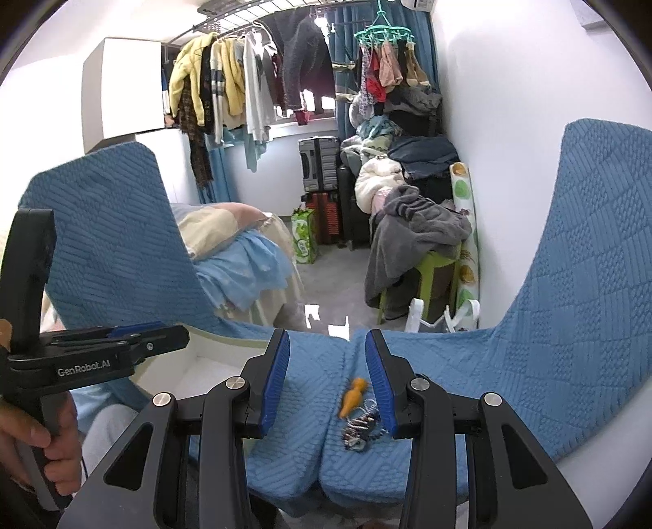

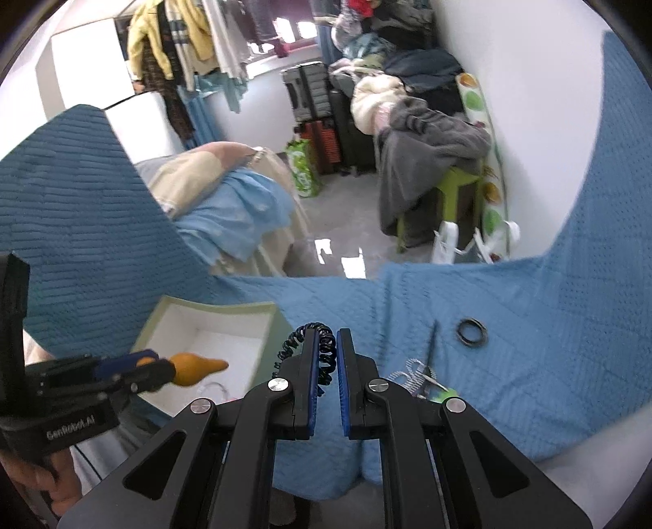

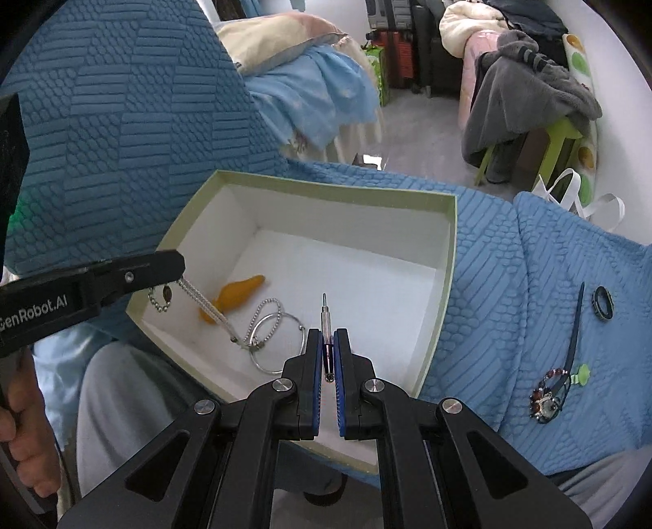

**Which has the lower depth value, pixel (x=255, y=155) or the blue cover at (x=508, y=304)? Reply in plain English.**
The blue cover at (x=508, y=304) is closer.

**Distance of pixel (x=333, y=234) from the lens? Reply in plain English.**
It's about 10.3 in away.

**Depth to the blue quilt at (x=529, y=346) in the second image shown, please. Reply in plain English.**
The depth is 10.8 in.

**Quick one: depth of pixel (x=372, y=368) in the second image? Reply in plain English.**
Approximately 3.6 in.

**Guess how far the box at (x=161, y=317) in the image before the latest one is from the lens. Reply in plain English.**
It's roughly 14.4 in from the lens.

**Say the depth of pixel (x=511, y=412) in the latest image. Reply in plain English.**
6.1 in from the camera.

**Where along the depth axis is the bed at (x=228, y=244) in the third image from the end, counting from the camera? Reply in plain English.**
I'd say 28.7 in.

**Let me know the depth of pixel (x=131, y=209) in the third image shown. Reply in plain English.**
7.2 in from the camera.

